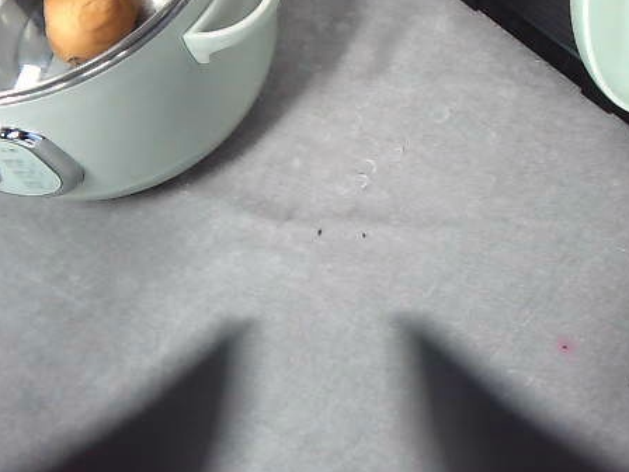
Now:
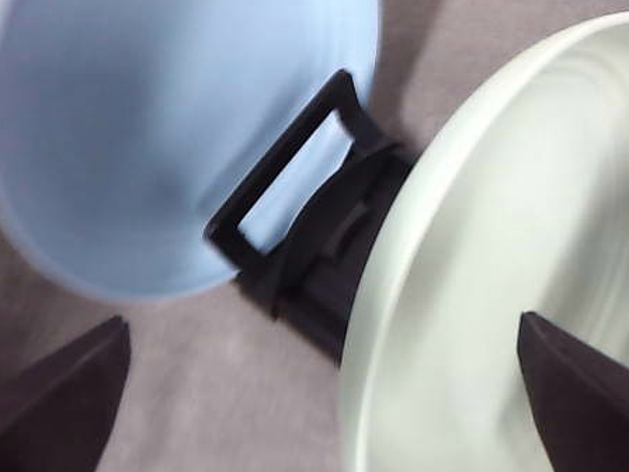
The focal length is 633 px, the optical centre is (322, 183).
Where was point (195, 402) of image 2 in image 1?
[410, 49]
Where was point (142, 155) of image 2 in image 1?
out of view
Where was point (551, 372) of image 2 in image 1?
on the gripper
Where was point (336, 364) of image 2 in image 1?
[516, 40]
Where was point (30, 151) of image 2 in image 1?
out of view
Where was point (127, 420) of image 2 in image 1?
[360, 53]
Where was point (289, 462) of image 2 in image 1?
[473, 89]
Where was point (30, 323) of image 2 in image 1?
out of view
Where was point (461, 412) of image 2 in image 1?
[628, 5]
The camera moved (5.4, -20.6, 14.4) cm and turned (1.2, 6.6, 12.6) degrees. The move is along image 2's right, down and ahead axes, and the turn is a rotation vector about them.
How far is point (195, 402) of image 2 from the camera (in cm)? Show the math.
In image 1: (410, 49)
Lens distortion: small
Corrected for the turn = (410, 49) rotated by (-1.2, -6.6, -12.6) degrees = (307, 56)
Parallax in y = 56 - 402 = -346 px
Pixels from centre = 56 - 183 = -127 px
Depth = (focal length * move down - pixels from centre * move ahead) / parallax = (633 * (-20.6) - (-127) * 14.4) / (-346) = (-13039.8 - (-1828.8)) / (-346) = -11211 / (-346) = 32.4 cm
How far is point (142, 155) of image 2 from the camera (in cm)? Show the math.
In image 1: out of view, so can't triangulate
Estimated depth ~ 28.5 cm
